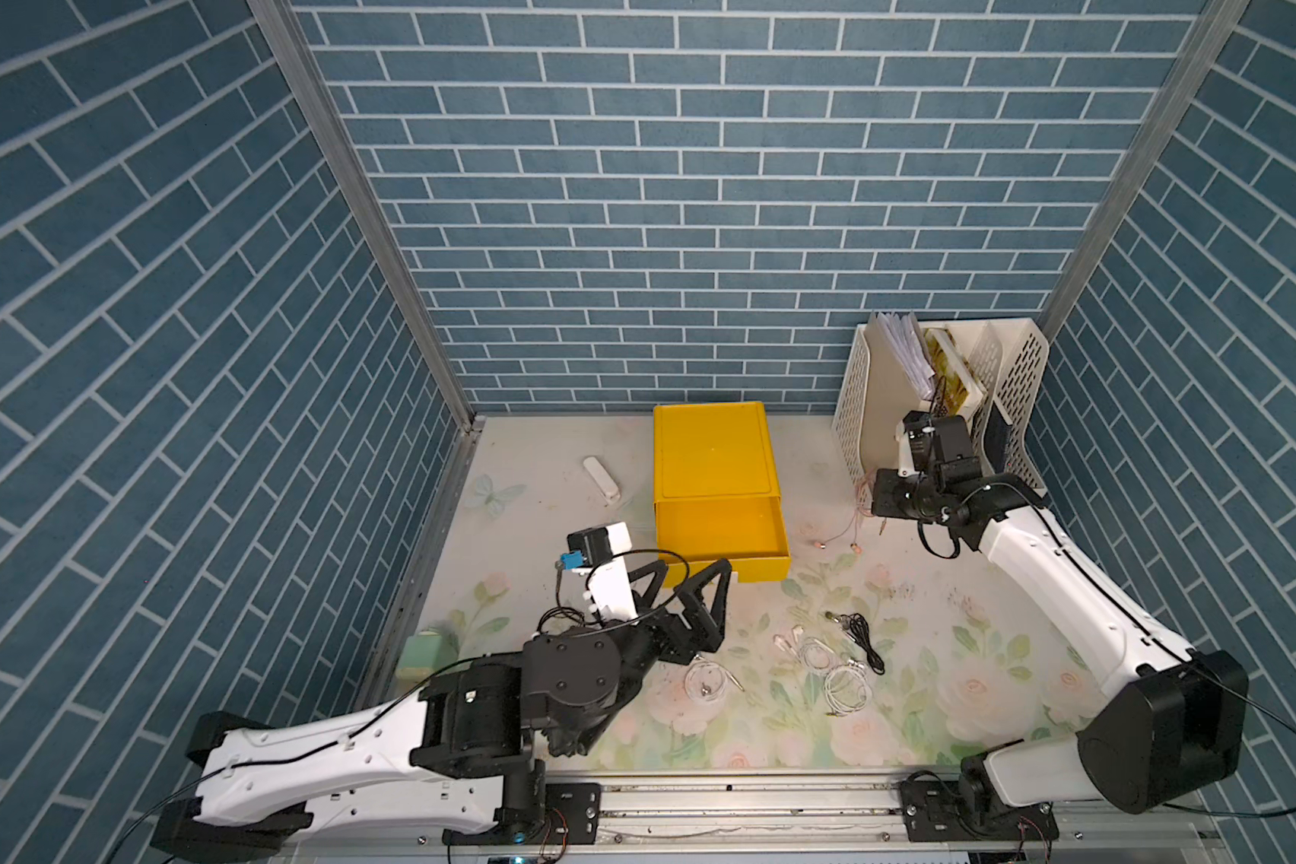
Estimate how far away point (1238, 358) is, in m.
0.704
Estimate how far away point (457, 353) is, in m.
1.141
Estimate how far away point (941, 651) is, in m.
0.907
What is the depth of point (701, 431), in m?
0.904
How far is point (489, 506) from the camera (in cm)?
108.5
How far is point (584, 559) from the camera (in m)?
0.484
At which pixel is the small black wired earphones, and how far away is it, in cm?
(855, 624), 92.2 cm
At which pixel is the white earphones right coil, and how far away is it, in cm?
(847, 687), 85.8 cm
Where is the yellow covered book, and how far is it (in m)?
(958, 390), 0.912 m
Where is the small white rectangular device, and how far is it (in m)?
(605, 482), 1.083 m
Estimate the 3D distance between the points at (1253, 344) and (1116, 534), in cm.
34.7
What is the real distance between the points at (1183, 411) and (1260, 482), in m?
0.147
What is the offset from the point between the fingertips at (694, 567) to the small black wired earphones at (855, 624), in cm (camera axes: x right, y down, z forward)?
25.4, 15.5, 33.3
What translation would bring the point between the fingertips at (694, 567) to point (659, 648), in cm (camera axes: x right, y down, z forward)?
-3.0, 6.0, -8.0
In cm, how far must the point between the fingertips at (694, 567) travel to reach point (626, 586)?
11.0
